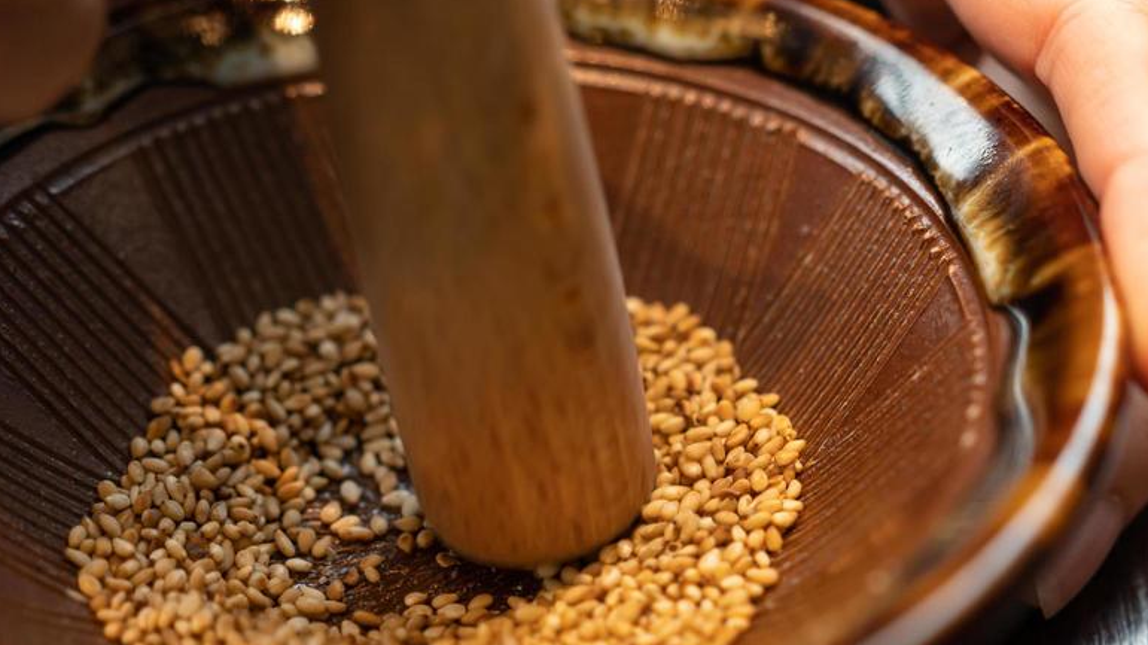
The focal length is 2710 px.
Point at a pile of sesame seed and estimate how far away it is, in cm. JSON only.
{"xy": [368, 590], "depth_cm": 31.2}
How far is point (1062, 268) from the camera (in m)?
0.288
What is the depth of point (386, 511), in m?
0.323
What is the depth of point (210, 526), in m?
0.313
